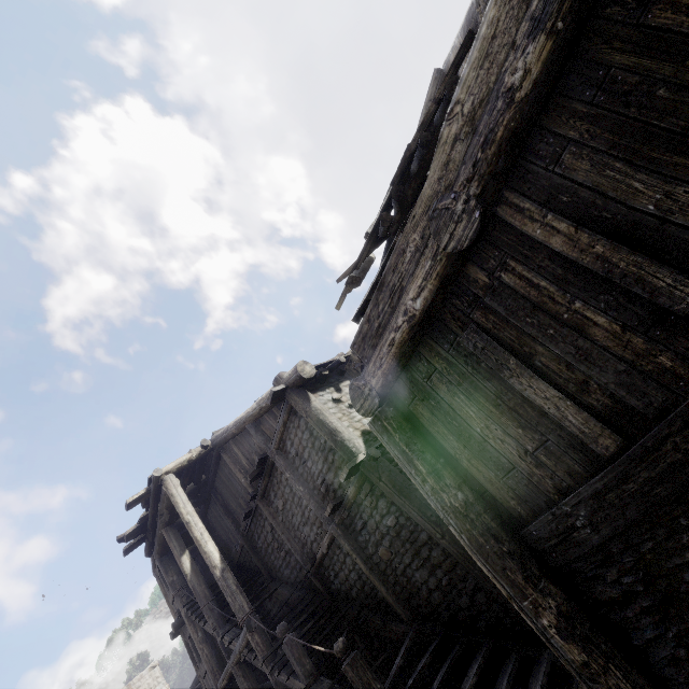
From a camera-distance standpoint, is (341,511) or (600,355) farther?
(341,511)

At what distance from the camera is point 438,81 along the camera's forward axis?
7219 mm

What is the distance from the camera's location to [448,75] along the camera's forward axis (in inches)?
183

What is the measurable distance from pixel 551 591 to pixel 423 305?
3.04m

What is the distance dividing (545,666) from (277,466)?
24.8 feet

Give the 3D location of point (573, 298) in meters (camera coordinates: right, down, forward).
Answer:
(1.92, -0.38, 2.90)

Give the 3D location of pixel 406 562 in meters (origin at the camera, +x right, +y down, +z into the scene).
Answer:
(1.39, 4.88, 7.71)

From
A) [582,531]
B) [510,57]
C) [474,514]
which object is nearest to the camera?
[510,57]

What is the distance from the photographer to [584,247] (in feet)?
8.98

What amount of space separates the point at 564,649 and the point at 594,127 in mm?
4490

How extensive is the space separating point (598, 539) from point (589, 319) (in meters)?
1.96

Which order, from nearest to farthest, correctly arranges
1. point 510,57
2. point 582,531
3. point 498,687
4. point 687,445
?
point 687,445 → point 510,57 → point 582,531 → point 498,687

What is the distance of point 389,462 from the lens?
8062mm

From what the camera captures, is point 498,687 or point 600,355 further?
point 498,687

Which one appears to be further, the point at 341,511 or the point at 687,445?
the point at 341,511

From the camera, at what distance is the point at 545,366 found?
10.3 ft

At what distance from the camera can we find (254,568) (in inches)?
512

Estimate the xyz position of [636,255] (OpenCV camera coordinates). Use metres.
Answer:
(2.12, -0.65, 2.50)

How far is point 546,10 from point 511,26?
1.02 feet

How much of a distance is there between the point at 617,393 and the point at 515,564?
1.98m

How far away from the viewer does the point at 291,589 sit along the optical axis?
11.1 metres

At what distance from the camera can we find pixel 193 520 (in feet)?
34.7

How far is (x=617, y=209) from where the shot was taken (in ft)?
8.57
